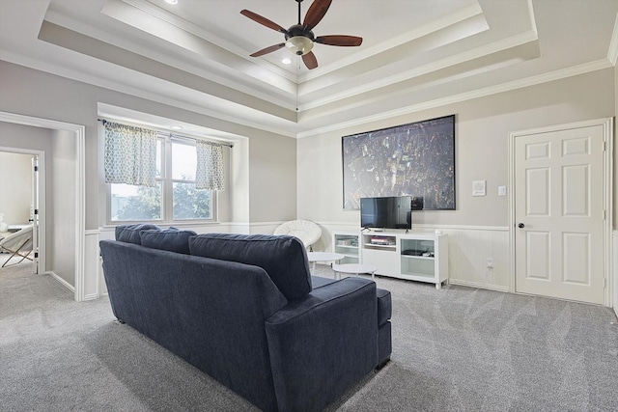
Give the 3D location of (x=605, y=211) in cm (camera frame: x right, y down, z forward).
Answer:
(314, 6, 320)

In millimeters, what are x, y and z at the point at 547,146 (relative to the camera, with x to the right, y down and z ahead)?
(2794, -700, 3533)

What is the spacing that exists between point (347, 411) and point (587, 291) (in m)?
3.35

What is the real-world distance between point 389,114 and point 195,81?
9.51 feet

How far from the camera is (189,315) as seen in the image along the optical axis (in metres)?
1.85

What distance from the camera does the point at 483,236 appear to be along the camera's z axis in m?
3.99

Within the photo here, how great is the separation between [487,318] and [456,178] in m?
1.97

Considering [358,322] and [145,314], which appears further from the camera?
[145,314]

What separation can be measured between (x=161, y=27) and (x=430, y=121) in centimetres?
359

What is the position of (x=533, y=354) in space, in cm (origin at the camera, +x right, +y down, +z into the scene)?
(162, 107, 218)

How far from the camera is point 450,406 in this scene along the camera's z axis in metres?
1.61

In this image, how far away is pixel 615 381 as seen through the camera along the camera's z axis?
1.84 meters

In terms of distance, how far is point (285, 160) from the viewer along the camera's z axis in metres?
6.04

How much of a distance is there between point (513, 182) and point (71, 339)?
4.87 m

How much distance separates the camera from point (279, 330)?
1.32 m

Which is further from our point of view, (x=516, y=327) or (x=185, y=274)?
(x=516, y=327)

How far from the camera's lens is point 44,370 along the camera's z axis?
6.65 feet

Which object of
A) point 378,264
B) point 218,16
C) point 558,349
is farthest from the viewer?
point 378,264

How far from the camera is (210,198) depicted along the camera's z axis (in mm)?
5527

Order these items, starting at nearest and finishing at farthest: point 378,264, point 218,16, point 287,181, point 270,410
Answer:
point 270,410, point 218,16, point 378,264, point 287,181

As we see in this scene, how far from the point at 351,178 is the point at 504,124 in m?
2.36

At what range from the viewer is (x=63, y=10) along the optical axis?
2752 mm

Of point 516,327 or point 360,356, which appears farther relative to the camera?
point 516,327
